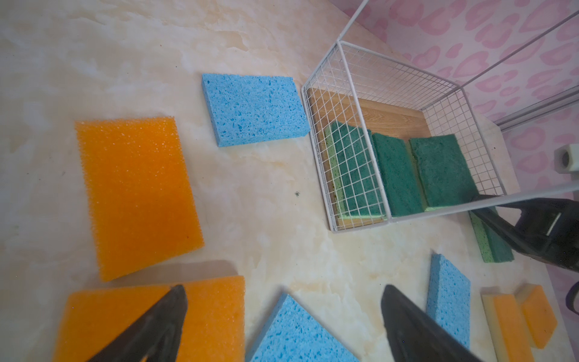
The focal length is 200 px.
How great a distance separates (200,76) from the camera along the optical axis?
23.4 cm

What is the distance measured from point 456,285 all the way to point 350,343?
210 mm

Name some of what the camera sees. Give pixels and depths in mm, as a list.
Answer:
- desk [266,219]: 220 mm
- orange sponge [213,312]: 158 mm
- blue sponge [297,338]: 186 mm

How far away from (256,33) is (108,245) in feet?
0.979

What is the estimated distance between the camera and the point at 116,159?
0.159m

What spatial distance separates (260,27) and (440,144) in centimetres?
34.0

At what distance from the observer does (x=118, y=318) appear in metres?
0.134

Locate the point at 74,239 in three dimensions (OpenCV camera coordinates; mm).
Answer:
(-153, 40, 149)

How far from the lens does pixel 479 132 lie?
34.5 centimetres

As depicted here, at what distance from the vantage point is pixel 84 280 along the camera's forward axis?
0.146 m

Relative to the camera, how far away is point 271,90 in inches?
9.99

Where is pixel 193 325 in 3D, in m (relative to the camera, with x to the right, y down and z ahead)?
(-0.066, 0.100, 0.150)

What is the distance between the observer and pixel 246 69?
0.266m

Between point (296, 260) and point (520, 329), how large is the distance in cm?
42.6

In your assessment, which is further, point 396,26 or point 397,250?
point 396,26

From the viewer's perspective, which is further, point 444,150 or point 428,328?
point 444,150

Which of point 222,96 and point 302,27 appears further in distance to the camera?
point 302,27

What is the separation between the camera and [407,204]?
0.920ft
